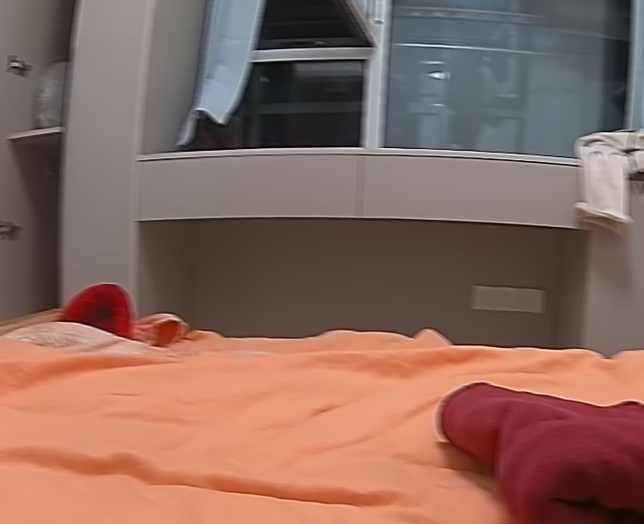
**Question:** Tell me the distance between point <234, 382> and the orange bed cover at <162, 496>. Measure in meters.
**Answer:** Roughly 0.32 meters

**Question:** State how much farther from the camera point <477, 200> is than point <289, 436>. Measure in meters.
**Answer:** Roughly 1.48 meters

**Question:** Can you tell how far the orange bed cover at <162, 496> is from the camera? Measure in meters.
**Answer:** Roughly 0.37 meters

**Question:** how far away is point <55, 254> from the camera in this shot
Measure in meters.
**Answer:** Roughly 2.61 meters

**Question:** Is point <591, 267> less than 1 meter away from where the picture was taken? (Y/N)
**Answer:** N

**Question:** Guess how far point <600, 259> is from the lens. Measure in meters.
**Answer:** Roughly 1.97 meters

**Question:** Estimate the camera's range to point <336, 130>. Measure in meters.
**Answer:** Roughly 2.87 meters

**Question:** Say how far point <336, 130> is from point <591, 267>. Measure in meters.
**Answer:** Roughly 1.28 meters

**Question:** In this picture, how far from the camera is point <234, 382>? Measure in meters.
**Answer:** Roughly 0.69 meters

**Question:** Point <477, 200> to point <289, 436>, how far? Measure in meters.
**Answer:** Roughly 1.59 meters

